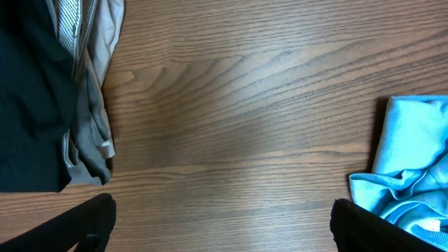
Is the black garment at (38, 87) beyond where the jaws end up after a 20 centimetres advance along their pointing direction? no
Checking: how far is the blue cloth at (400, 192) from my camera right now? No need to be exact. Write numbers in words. twenty-six centimetres
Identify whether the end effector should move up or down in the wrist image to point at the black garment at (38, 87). up
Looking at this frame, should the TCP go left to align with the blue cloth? no
